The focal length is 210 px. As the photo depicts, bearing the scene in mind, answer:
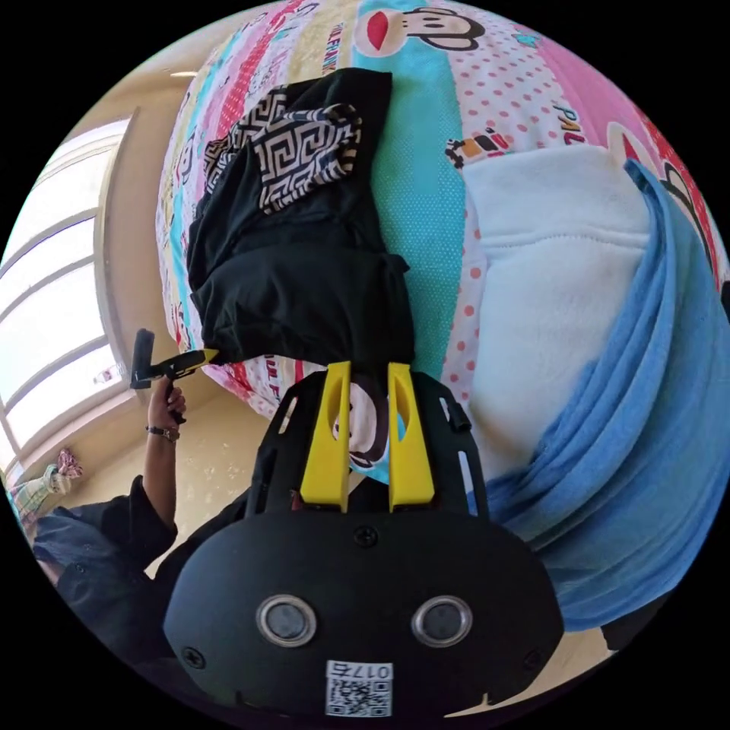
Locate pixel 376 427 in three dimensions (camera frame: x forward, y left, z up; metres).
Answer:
(0.231, -0.012, -0.062)

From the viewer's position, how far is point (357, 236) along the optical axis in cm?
14.4

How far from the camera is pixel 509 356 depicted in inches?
3.43

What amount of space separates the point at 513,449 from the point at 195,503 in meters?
1.346

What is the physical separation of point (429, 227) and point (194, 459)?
1552mm

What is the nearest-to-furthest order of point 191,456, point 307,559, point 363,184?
1. point 307,559
2. point 363,184
3. point 191,456

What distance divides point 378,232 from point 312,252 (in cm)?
5.8

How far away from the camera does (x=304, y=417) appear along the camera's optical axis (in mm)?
86

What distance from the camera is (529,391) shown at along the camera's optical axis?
0.079 meters

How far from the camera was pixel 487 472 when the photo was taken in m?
0.105

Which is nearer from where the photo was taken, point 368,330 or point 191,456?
point 368,330

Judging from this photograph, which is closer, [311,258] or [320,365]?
[311,258]

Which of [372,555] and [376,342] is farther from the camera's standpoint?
[376,342]

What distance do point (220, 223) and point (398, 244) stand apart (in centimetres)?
25.4

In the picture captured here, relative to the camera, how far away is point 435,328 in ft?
0.521

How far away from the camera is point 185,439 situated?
1124mm

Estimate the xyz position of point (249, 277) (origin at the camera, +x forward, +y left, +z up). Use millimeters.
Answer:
(198, 127, 105)

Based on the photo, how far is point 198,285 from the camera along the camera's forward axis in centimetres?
29.2

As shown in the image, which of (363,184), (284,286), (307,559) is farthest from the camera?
(284,286)

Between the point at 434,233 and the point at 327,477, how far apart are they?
161mm

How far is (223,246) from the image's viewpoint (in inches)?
8.72

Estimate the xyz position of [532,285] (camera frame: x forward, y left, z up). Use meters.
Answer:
(0.070, -0.073, 0.038)

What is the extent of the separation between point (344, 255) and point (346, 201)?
0.045 m
